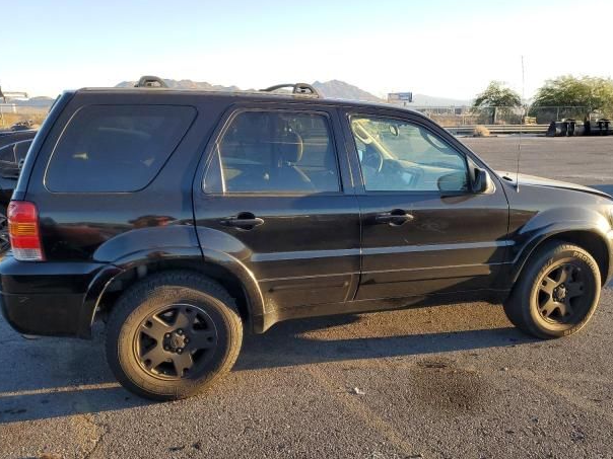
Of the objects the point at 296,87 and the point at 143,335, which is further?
the point at 296,87

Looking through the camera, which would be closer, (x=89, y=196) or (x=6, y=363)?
(x=89, y=196)

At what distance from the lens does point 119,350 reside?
302 cm

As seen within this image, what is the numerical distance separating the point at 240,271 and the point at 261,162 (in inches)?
28.1

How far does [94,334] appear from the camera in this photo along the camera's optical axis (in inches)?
160

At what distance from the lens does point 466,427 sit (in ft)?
9.39

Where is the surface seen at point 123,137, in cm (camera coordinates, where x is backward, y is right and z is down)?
(-304, -110, -55)

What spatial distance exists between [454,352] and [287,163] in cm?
189

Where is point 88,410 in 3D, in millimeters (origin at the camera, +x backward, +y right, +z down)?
(-3056, -1317, 1100)

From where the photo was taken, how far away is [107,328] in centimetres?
303

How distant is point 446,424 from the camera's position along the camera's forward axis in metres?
2.89

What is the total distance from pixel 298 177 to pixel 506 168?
1357cm

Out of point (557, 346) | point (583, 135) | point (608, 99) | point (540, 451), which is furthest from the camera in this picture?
point (608, 99)

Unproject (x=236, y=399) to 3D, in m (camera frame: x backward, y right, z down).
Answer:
(-3.17, -0.44, 1.07)

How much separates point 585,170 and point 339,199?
14076 millimetres

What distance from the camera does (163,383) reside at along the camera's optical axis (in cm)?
313

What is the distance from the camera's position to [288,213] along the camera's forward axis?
3187 mm

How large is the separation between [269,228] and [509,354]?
207cm

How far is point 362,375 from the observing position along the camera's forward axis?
3.44 m

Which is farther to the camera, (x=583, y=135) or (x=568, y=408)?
(x=583, y=135)

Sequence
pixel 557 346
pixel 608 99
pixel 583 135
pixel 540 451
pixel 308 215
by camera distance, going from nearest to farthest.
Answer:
pixel 540 451 < pixel 308 215 < pixel 557 346 < pixel 583 135 < pixel 608 99

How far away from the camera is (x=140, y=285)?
120 inches

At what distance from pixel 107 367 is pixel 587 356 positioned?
3.49 m
